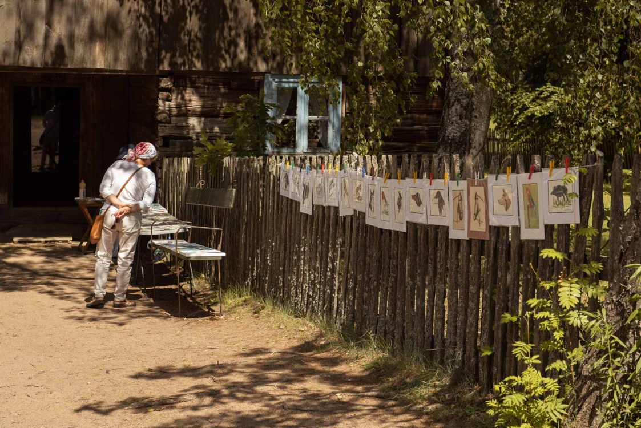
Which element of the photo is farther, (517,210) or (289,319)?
(289,319)

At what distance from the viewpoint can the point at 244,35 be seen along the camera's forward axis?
1276 cm

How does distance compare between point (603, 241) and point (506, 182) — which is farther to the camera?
point (603, 241)

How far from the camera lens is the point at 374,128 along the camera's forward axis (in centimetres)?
993

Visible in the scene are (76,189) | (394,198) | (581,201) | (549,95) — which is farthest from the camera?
(549,95)

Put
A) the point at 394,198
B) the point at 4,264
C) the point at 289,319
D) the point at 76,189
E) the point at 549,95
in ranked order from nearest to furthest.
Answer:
the point at 394,198
the point at 289,319
the point at 4,264
the point at 76,189
the point at 549,95

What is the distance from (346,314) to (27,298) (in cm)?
427

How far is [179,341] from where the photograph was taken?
7.50 metres

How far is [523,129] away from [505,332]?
20.2 metres

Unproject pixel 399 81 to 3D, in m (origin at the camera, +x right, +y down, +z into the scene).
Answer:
(1.37, -2.29, 13.82)

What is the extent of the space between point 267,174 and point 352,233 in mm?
1959

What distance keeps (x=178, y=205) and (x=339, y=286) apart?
15.3 ft

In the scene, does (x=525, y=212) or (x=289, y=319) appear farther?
(x=289, y=319)

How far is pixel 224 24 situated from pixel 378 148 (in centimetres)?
376

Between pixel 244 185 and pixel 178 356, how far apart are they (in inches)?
115

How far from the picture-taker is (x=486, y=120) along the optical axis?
10812mm

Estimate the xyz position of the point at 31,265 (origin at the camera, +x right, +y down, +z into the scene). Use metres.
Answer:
(-4.18, 0.75, 11.52)

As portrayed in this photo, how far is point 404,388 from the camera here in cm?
571

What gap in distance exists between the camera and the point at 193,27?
1258cm

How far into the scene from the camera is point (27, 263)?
11.7m

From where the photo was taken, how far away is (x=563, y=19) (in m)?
9.37

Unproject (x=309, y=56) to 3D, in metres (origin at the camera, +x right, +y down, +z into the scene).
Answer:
(-0.13, -1.83, 9.28)

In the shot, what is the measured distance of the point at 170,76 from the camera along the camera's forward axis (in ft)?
41.9
